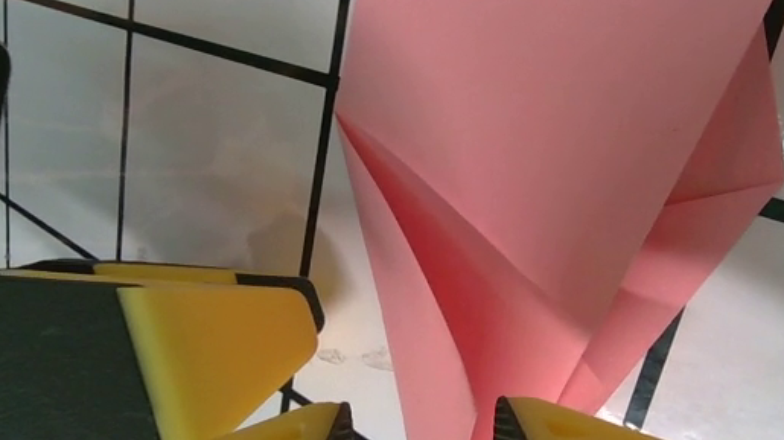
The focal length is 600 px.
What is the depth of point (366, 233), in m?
0.167
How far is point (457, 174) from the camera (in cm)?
14.8
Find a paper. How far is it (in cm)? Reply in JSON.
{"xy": [557, 111], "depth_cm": 13.1}
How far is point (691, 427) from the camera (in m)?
0.124
